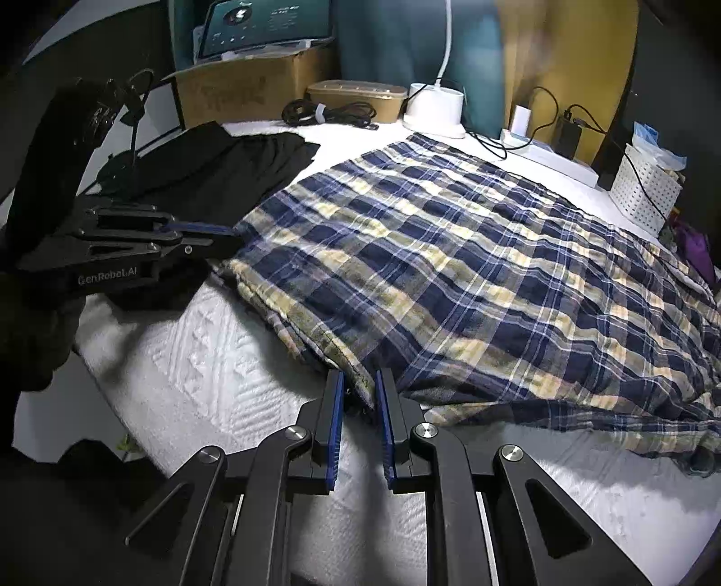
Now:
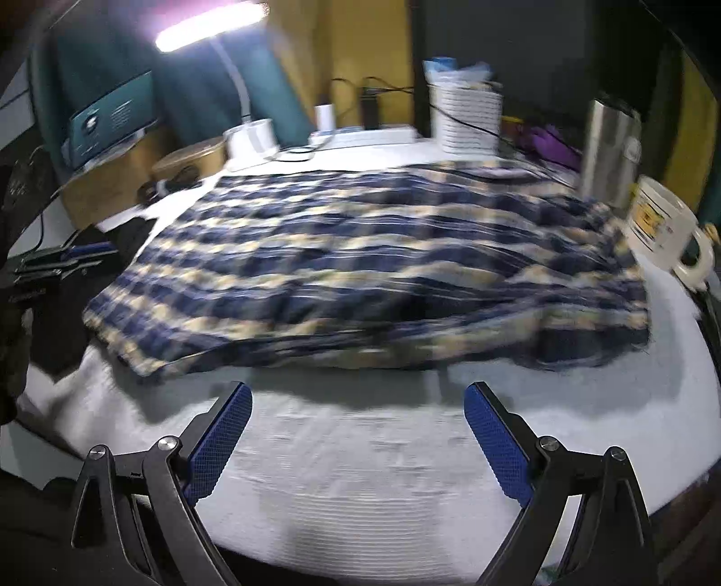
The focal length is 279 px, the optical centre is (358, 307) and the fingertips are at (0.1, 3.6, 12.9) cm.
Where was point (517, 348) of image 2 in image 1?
[686, 454]
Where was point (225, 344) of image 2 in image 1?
[530, 400]
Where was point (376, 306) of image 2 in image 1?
[654, 400]
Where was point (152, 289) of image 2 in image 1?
[364, 251]
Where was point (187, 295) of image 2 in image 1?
[444, 293]
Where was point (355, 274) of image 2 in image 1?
[632, 355]
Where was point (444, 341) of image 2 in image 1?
[668, 440]
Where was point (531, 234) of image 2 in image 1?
[702, 356]
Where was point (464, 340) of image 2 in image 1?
[676, 442]
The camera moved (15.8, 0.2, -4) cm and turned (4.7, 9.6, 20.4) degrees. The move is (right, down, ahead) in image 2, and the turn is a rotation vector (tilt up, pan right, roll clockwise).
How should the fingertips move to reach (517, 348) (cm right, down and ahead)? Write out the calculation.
In image 1: (686, 454)
Lens distortion: too large to triangulate
Depth by eye ≈ 13.2 cm
Right of the camera ≈ 8.6 cm
Down from the camera ≈ 2.2 cm
From the fingertips = (right, down, depth) - fingertips = (8.6, 2.2, 13.2) - (0.1, 3.6, 12.9) = (8.5, -1.4, 0.3) cm
Would the fingertips close on that exact spot? no
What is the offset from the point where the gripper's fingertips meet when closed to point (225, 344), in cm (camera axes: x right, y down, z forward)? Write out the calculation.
In image 1: (530, 400)
Lens distortion: too large to triangulate
Depth by eye ≈ 15.9 cm
Right of the camera ≈ -8.3 cm
Down from the camera ≈ 2.3 cm
From the fingertips = (right, down, depth) - fingertips = (-8.3, 2.3, 15.9) - (0.1, 3.6, 12.9) = (-8.4, -1.3, 3.0) cm
Would the fingertips close on that exact spot? no
